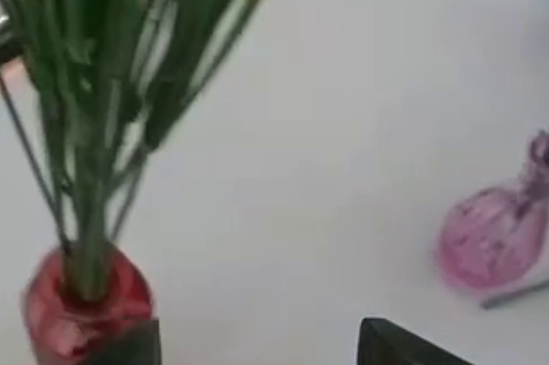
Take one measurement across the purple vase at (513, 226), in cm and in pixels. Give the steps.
True span ≈ 5.5 cm
Edge pixels: (483, 190), (539, 256)
Span in pixels = √((539 − 483)² + (256 − 190)²) = 87 px
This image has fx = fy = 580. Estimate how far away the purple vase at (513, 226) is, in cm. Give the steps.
Distance = focal length × true span ÷ span in pixels = 580 × 5.5 ÷ 87 = 36.7 cm
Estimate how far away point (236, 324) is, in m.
0.359
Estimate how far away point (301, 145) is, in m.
0.449
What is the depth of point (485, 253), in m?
0.361
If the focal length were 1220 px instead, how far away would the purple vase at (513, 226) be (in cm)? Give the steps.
Distance = focal length × true span ÷ span in pixels = 1220 × 5.5 ÷ 87 = 77.1 cm
